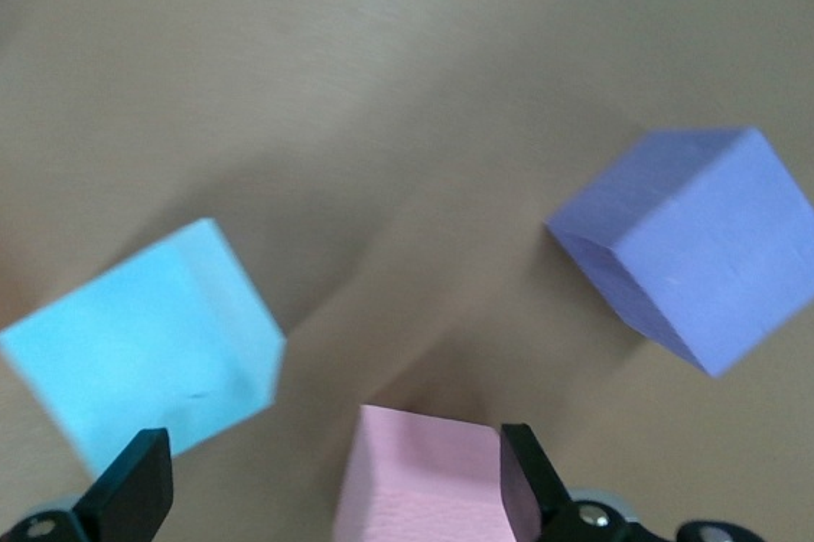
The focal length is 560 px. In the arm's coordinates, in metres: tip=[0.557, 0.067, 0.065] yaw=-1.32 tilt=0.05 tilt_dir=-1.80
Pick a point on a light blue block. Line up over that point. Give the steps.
Light blue block: pixel (169, 343)
Spot straight below the gripper: (337, 348)
Error right in the picture ≈ -0.050 m
Error up in the picture ≈ 0.025 m
Picture right, in the arm's axes = (cos(yaw), sin(yaw)) = (cos(-1.32), sin(-1.32)) = (0.248, -0.969)
Picture up, in the arm's axes = (-sin(yaw), cos(yaw)) = (0.969, 0.248)
Move = error right * picture right + error up * picture up = -0.050 * (0.248, -0.969) + 0.025 * (0.969, 0.248) = (0.012, 0.055) m
Goal = tip + move = (0.557, 0.067) + (0.012, 0.055) = (0.569, 0.122) m
Distance to move = sqrt(0.012^2 + 0.055^2) = 0.056 m
Lined up to begin with (within 0.02 m)? 0.056 >= 0.02, so no
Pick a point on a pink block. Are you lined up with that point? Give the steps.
Pink block: pixel (419, 509)
Spot straight below the gripper: (337, 348)
Error right in the picture ≈ 0.026 m
Error up in the picture ≈ -0.035 m
Picture right, in the arm's axes = (cos(yaw), sin(yaw)) = (cos(-1.32), sin(-1.32)) = (0.248, -0.969)
Picture up, in the arm's axes = (-sin(yaw), cos(yaw)) = (0.969, 0.248)
Move = error right * picture right + error up * picture up = 0.026 * (0.248, -0.969) + (-0.035) * (0.969, 0.248) = (-0.027, -0.034) m
Goal = tip + move = (0.557, 0.067) + (-0.027, -0.034) = (0.530, 0.033) m
Distance to move = sqrt((-0.027)^2 + (-0.034)^2) = 0.043 m
Lined up (within 0.02 m)? 0.043 >= 0.02, so no
